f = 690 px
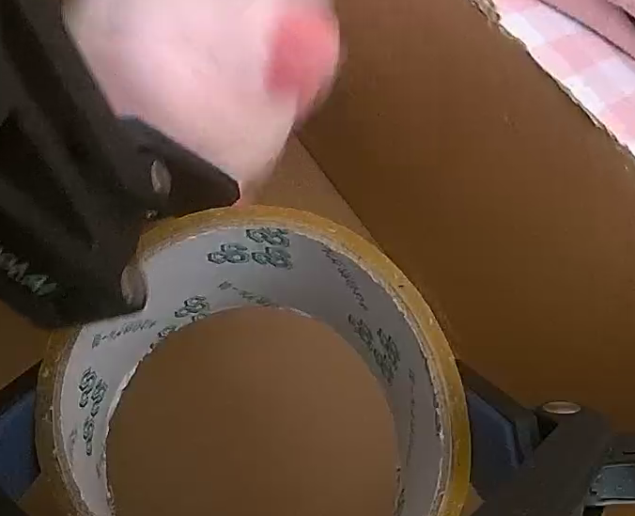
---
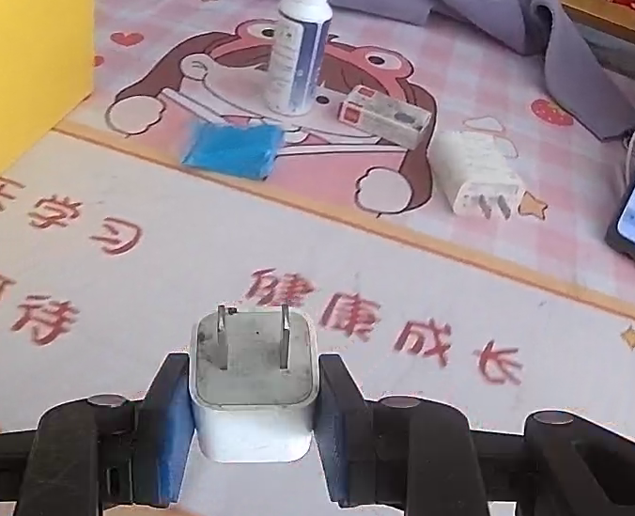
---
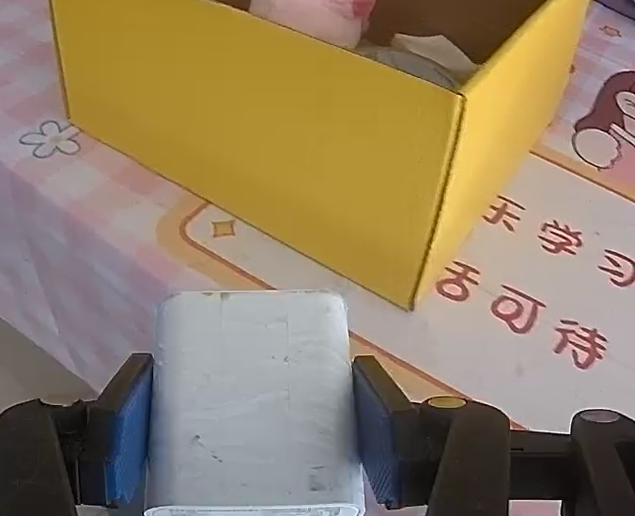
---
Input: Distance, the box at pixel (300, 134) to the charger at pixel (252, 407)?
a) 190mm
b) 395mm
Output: a) 190mm
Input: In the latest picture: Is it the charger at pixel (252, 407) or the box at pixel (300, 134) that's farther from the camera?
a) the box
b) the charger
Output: a) the box
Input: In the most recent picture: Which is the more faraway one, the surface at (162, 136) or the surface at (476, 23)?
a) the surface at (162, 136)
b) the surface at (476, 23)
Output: b) the surface at (476, 23)
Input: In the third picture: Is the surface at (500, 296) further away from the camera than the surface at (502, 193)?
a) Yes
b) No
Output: b) No
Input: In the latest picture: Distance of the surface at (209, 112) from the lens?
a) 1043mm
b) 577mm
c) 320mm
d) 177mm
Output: c) 320mm
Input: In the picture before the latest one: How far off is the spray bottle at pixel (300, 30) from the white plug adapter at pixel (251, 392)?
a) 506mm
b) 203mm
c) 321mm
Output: c) 321mm
